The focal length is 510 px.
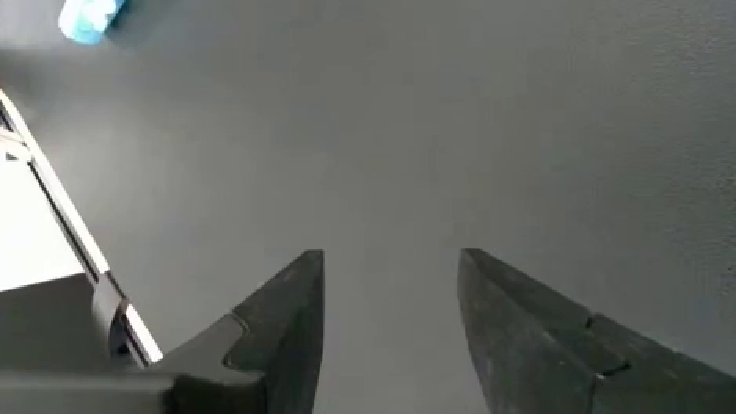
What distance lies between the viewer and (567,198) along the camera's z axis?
0.430ft

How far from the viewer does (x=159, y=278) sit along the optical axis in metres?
0.27

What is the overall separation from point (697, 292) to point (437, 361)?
7.7 cm

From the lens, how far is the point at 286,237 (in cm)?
20.1

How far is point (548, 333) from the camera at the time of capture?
0.07 metres

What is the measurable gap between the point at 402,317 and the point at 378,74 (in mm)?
80

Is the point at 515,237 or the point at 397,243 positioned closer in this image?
the point at 515,237

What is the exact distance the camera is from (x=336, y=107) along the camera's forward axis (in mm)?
173

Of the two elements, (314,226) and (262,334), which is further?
(314,226)

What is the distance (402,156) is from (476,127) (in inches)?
1.04

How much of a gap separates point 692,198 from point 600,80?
3.3 centimetres

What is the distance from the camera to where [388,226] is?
168mm

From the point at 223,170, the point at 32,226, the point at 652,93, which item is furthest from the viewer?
the point at 32,226

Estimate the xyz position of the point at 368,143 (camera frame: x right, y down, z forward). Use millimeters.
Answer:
(0, -21, 167)

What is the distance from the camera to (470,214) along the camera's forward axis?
5.87 inches

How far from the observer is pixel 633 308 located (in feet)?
0.41

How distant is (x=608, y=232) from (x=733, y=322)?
30 mm

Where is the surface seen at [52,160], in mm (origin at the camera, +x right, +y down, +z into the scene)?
(-219, -32, 337)

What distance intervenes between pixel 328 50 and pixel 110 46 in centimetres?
15.9

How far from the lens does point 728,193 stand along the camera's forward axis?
0.11 m

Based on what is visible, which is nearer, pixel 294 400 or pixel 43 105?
pixel 294 400

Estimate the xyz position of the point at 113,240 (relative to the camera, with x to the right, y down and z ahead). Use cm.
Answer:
(-15.3, 2.0, 29.6)

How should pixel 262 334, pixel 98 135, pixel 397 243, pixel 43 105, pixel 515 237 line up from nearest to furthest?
1. pixel 262 334
2. pixel 515 237
3. pixel 397 243
4. pixel 98 135
5. pixel 43 105
